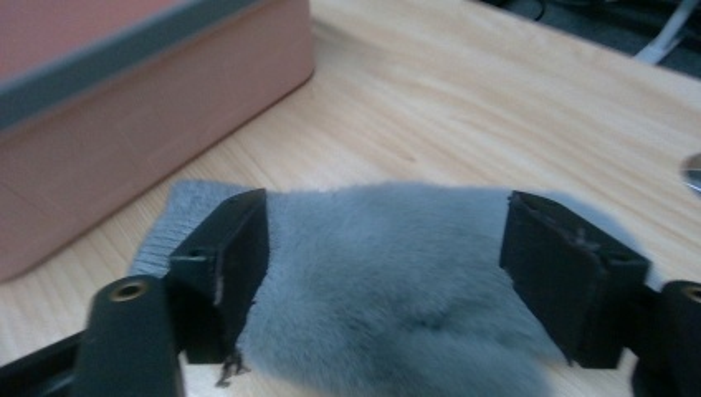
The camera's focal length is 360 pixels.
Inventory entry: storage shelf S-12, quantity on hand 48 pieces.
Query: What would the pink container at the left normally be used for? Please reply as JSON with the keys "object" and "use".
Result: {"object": "pink container", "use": "holding or storing things"}
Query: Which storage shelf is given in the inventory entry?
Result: Shelf S-12
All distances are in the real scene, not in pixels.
Query: Between point (x=653, y=300) and point (x=204, y=114), what's the distance? Tell me briefly.
Result: About 215 mm apart.
Query: How far into the scene is point (x=653, y=300), counting from the camera? Tell me briefly.
Result: It's about 65 mm away.
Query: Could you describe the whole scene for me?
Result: A soft, fuzzy grey piece of fabric that looks like a sock lies on a light wooden surface, between two black gripper fingers. A pink container with a grey rim sits at the upper left. Some cables are visible in the dark area at the top right.
Query: I want to know how far point (x=630, y=210) is from the fuzzy sock at (x=389, y=290). Tell me briefly.
Result: Looks like 146 mm.
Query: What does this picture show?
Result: It shows a black two-fingered gripper over a fuzzy grey fabric item on a wooden surface, with a pink container nearby.
